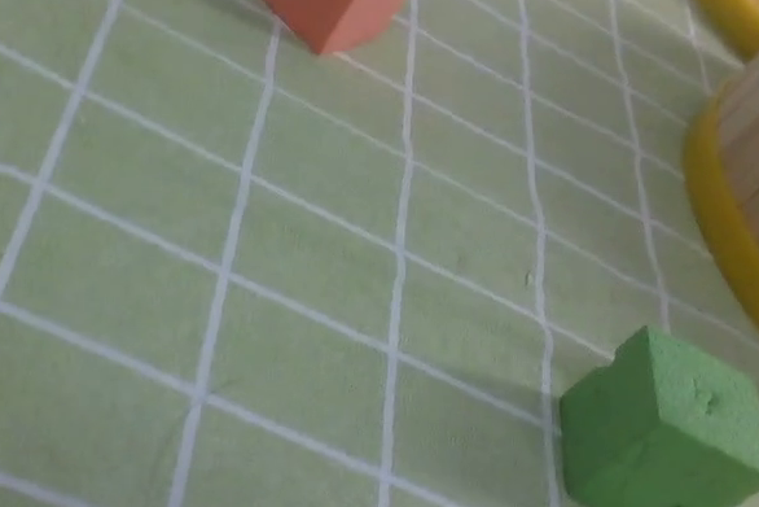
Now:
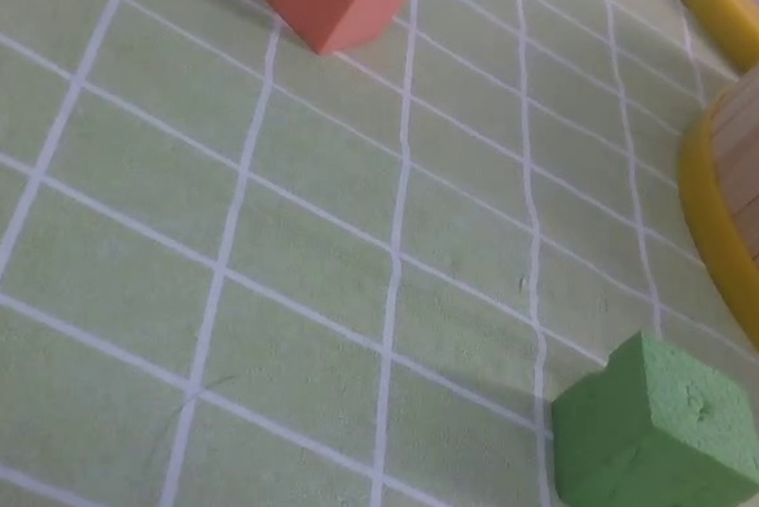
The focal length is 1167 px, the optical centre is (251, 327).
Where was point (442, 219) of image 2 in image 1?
[445, 217]
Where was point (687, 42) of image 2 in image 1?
[690, 30]
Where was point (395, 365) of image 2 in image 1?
[402, 364]
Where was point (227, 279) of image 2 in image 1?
[231, 283]
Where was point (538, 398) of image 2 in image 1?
[545, 395]
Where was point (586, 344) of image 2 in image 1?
[593, 338]
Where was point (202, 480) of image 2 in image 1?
[208, 485]
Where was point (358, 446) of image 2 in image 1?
[365, 447]
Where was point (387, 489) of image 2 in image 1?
[395, 490]
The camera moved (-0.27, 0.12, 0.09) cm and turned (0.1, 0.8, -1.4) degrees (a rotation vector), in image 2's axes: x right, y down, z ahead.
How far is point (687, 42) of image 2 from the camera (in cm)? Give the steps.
Same point in image 1: (690, 30)
Lens distortion: small
Without the rotation = (690, 30) rotated by (-0.1, -0.8, 1.4) degrees = (678, 44)
Disparity in x = 678 - 687 = -9 px, too small to triangulate
Depth ≈ 52.2 cm
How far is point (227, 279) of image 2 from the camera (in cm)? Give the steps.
Same point in image 1: (231, 283)
Lens distortion: small
Without the rotation = (231, 283) rotated by (-0.1, -0.8, 1.4) degrees = (216, 284)
Disparity in x = 216 - 227 = -11 px
Pixels from centre = 216 - 251 = -35 px
Depth = (focal length × move right - pixels from centre × move ahead) / disparity = (1167 × (-0.27) - (-35) × 0.09) / (-11) = (-315.09 - (-3.15)) / (-11) = -311.94 / (-11) = 28.4 cm
